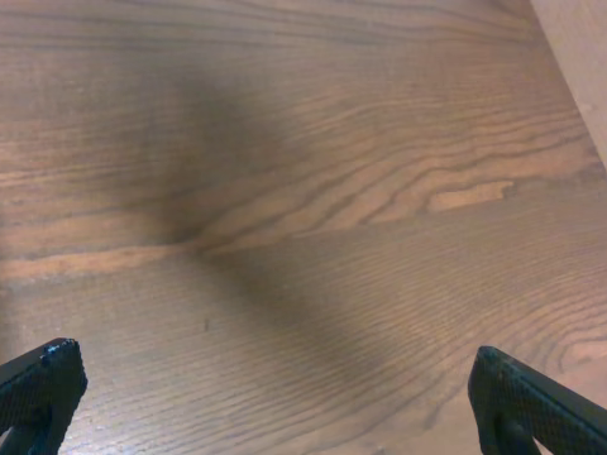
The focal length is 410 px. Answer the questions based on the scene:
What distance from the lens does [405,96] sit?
44.7 centimetres

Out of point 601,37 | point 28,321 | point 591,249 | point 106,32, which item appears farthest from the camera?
point 601,37

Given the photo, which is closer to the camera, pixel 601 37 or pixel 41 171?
pixel 41 171

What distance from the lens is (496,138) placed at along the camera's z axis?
1.569 feet

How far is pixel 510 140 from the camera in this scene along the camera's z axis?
0.49m

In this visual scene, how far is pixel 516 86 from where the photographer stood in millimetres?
517

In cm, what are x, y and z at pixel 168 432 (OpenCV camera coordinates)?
(-9.4, 14.3, 27.7)

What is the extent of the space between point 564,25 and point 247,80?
43.7 centimetres

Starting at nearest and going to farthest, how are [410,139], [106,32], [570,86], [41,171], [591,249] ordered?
[41,171]
[106,32]
[410,139]
[591,249]
[570,86]

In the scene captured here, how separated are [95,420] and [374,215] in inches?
10.97

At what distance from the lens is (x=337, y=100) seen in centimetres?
41.2

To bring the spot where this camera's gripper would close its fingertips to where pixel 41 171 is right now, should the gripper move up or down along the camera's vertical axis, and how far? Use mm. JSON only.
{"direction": "up", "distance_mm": 77}

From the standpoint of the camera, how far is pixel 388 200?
1.314 ft

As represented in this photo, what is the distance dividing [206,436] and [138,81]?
0.29 metres

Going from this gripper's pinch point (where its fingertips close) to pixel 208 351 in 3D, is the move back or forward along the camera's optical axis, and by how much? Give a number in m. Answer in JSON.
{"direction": "forward", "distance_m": 0.207}

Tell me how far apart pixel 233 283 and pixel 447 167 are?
10.17 inches

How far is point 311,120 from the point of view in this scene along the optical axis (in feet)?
1.29

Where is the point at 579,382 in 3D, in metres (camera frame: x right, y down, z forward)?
(0.270, 0.152, 0.422)

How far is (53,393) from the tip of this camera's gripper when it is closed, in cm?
4.6

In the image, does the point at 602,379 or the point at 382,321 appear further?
the point at 602,379

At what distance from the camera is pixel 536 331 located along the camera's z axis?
0.42 m

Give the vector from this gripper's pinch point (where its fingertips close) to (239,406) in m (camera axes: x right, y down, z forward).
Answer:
(-0.039, 0.097, 0.205)

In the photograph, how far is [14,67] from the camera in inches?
11.97

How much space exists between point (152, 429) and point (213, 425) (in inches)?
1.65

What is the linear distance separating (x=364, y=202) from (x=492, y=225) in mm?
148

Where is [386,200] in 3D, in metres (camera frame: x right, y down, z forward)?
(0.078, -0.026, 0.399)

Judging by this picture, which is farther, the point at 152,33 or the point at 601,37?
the point at 601,37
